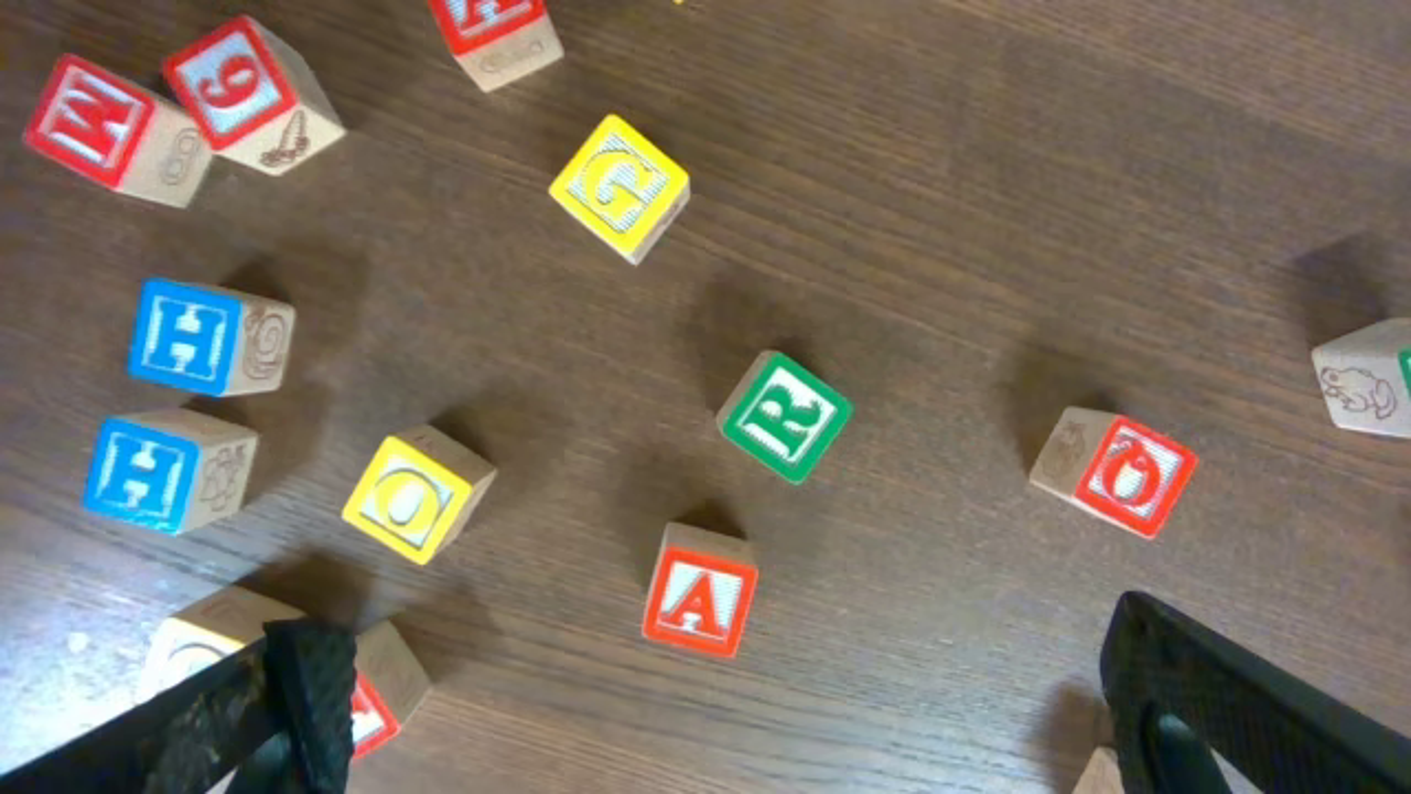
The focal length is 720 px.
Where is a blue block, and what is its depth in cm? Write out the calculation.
Location: (188, 316)
Edge pixels: (135, 327), (234, 347)
Span in pixels = sqrt((234 - 135)**2 + (347 - 327)**2) = 101 px
True span ~ 3.0 cm
Distance = focal length * true span / span in pixels = 720 * 3.0 / 101 = 21.4 cm
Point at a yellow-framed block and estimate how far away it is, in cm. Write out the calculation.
Location: (424, 484)
Edge pixels: (386, 543), (450, 440)
Span in pixels = sqrt((450 - 386)**2 + (543 - 440)**2) = 121 px
True span ~ 3.8 cm
Distance = focal length * true span / span in pixels = 720 * 3.8 / 121 = 22.6 cm
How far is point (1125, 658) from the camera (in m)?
0.08
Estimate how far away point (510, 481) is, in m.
0.25
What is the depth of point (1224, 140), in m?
0.24
